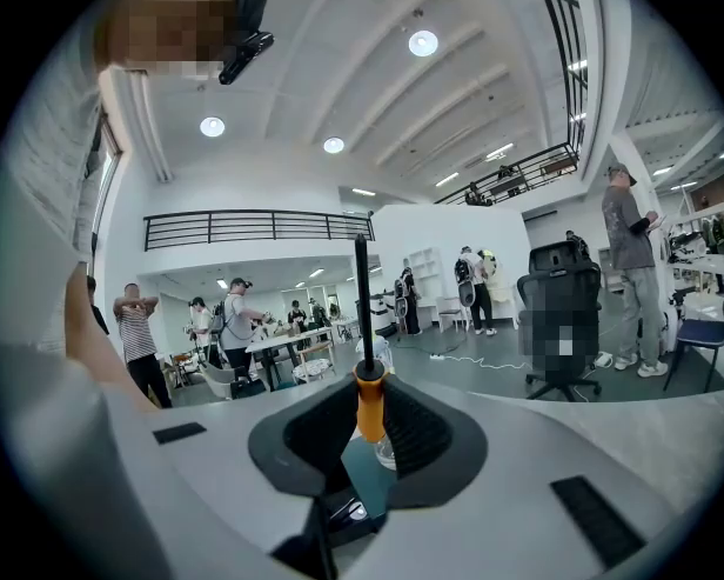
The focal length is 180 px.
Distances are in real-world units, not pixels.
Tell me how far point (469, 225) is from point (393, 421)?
13.420 feet

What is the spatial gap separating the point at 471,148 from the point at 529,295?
22.273 ft

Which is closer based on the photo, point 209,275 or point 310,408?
point 310,408

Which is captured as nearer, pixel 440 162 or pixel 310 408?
pixel 310 408

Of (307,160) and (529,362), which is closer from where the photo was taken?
(529,362)

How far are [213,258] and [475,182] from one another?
22.823 ft

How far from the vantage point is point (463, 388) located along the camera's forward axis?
1.495m

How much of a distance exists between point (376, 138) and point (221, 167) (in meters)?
4.596

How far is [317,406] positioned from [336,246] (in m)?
4.841

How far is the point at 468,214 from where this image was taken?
10.504 ft

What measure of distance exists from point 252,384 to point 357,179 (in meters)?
6.161

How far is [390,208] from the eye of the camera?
4611mm

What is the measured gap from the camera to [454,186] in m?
5.518

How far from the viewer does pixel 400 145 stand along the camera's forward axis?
4.814 meters

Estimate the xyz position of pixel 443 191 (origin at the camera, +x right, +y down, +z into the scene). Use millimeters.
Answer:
(3082, -3777, 5835)

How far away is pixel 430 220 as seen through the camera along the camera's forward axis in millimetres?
3821

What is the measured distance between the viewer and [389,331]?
4248 mm

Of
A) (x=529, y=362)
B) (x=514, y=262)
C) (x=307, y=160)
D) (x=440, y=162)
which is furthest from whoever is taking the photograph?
(x=440, y=162)

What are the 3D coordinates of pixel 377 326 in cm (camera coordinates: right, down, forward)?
(38.1, 88.5, 421.5)

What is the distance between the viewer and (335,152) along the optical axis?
4015mm

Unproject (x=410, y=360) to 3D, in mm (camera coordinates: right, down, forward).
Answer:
(752, 1100, 2582)

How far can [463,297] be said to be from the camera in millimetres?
2797

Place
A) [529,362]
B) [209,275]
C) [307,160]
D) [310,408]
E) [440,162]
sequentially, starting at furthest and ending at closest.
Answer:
1. [440,162]
2. [307,160]
3. [209,275]
4. [529,362]
5. [310,408]
